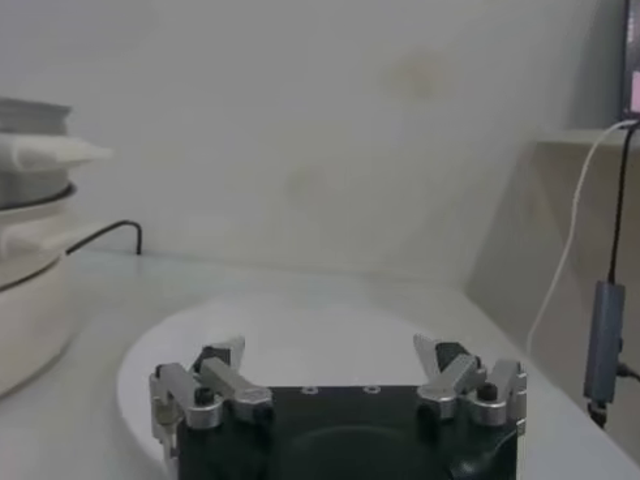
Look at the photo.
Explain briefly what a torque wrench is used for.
Tightening fasteners to a set torque.
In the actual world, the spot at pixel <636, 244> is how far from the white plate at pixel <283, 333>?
The distance is about 540 millimeters.
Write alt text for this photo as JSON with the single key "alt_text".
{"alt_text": "An open robot gripper in front of a round white surface, with white stacked items on the left and cables hanging on the right."}
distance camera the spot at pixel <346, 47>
644 millimeters.
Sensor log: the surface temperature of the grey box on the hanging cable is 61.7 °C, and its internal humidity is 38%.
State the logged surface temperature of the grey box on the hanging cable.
The logged surface temperature of the grey box is 61.7 °C.
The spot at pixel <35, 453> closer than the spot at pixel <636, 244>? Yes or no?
yes
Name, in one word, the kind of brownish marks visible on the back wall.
Stains
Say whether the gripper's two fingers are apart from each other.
Yes, they're apart.
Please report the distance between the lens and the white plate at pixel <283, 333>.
About 467 millimeters.
